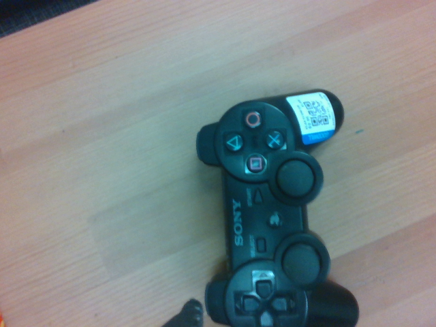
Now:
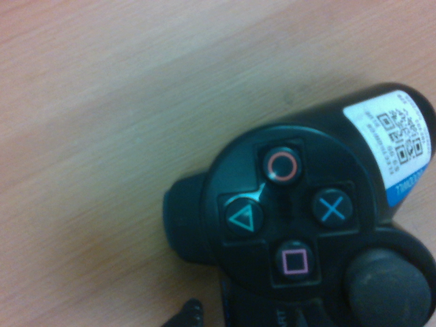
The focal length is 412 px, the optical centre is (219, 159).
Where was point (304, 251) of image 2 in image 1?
[260, 158]
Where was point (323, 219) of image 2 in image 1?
[269, 144]
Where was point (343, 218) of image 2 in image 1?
[279, 144]
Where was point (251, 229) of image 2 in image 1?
[237, 147]
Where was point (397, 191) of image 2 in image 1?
[309, 138]
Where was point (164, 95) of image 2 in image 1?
[200, 89]
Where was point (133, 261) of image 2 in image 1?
[177, 176]
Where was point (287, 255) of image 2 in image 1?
[252, 160]
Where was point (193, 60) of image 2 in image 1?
[216, 72]
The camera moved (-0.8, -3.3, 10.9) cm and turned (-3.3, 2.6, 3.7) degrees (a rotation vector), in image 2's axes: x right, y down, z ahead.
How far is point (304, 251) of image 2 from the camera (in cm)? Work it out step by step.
Match in image 1: (260, 158)
Lens distortion: small
With the camera's turn undone = (260, 158) rotated by (3.3, -2.6, -3.7) degrees = (240, 132)
Shift in y = 132 - 251 = -119 px
Pixels from centre = 132 - 159 = -27 px
Depth = (focal length * move down - pixels from centre * move ahead) / shift = (412 * (-3.3) - (-27) * 10.9) / (-119) = (-1359.6 - (-294.3)) / (-119) = -1065.3 / (-119) = 9.0 cm
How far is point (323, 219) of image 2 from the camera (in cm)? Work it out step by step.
Match in image 1: (269, 144)
Lens distortion: small
With the camera's turn undone = (269, 144) rotated by (3.3, -2.6, -3.7) degrees = (248, 118)
Shift in y = 118 - 219 = -101 px
Pixels from centre = 118 - 159 = -41 px
Depth = (focal length * move down - pixels from centre * move ahead) / shift = (412 * (-3.3) - (-41) * 10.9) / (-101) = (-1359.6 - (-446.9)) / (-101) = -912.7 / (-101) = 9.0 cm
